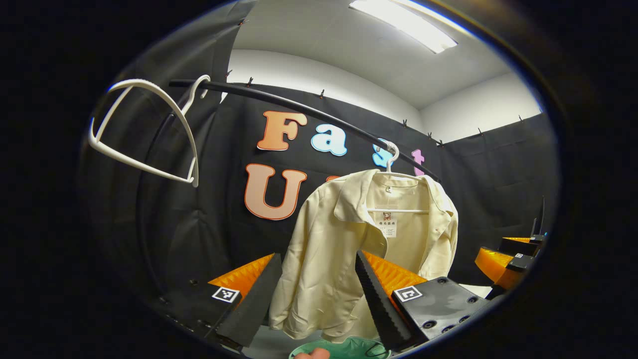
- Camera-wise, the point at (241, 143) or the point at (404, 194), which is closer? Answer in a sentence.
- Looking at the point at (241, 143) and the point at (404, 194), the camera sits closer to the point at (404, 194).
- Estimate how far from the lens the point at (402, 199) is. Answer in a sentence.
- Measured from the camera, the point at (402, 199) is 36.5 cm away.
- I'd like the distance from the camera to the point at (432, 120). Answer in a sentence.
- The distance between the lens and the point at (432, 120) is 187.9 cm.
- depth from camera for the point at (404, 242)
Answer in a sentence.
- From the lens, the point at (404, 242) is about 32.8 cm away.
- Depth reading at the point at (228, 150)? Answer in a sentence.
- Relative to the camera, the point at (228, 150) sits at a depth of 80.4 cm.
- What's the distance from my viewpoint to the point at (223, 194)? Answer in a sentence.
- The estimated depth of the point at (223, 194) from the camera is 76.5 cm.
